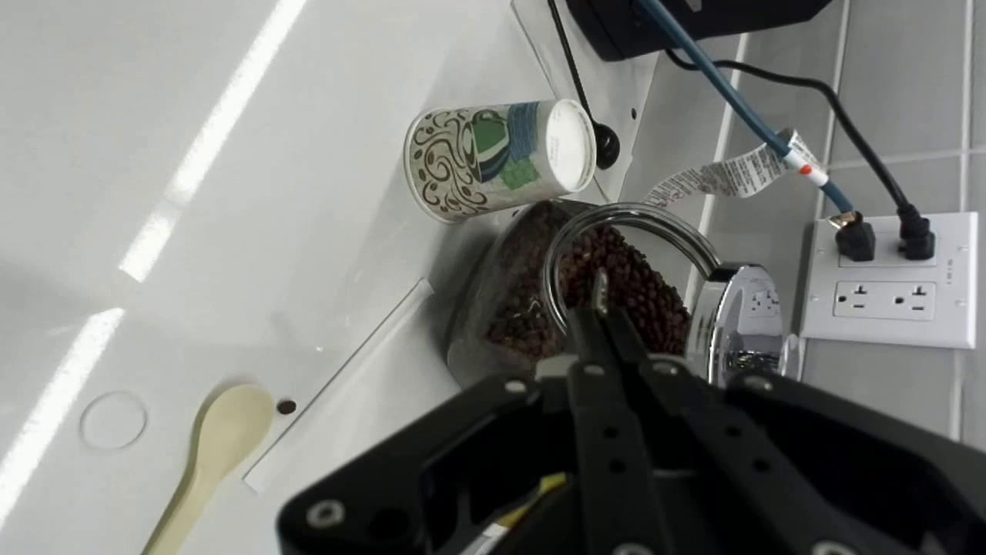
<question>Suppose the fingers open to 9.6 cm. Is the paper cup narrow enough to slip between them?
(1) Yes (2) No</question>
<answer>1</answer>
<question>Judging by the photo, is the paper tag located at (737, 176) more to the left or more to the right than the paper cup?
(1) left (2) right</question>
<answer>2</answer>
